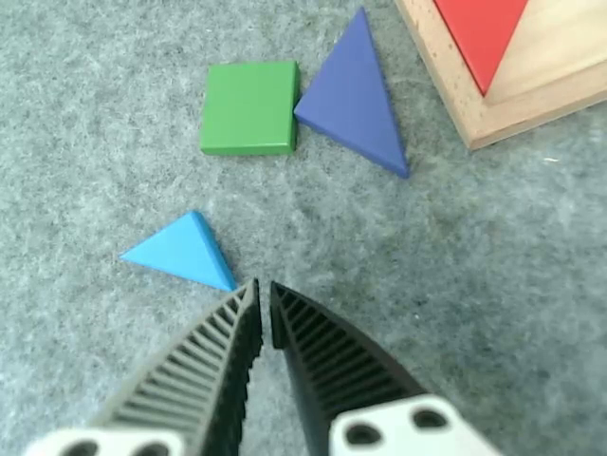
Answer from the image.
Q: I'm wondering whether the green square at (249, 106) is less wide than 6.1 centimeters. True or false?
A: true
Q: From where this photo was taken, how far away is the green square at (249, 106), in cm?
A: approximately 17.4 centimeters
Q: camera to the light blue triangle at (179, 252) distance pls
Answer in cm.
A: approximately 16.8 centimeters
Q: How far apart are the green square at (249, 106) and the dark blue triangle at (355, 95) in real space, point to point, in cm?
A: approximately 4.2 centimeters
